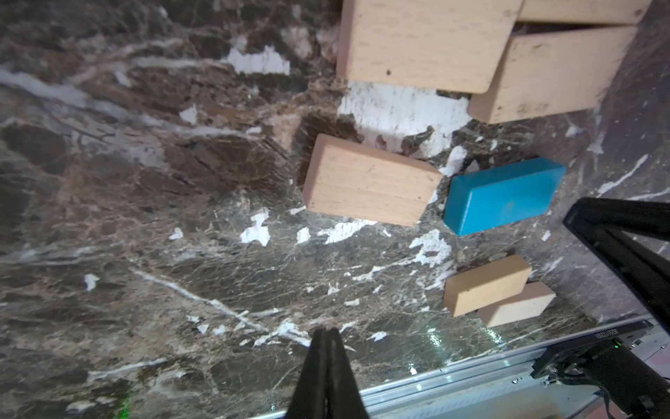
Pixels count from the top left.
Prompt: Before I go further, how long is the teal rectangular block located at (494, 197)? Answer in cm.
Response: 6.3 cm.

Prompt: Not the length, the width: how wide is the small tan block located at (494, 281)? Answer in cm.
Response: 3.0 cm.

Prompt: What would you say the width of the teal rectangular block located at (494, 197) is? Answer in cm.
Response: 3.3 cm.

Prompt: I'd like the distance from the camera to the small tan block located at (494, 281). Answer in cm.
Response: 16.9 cm.

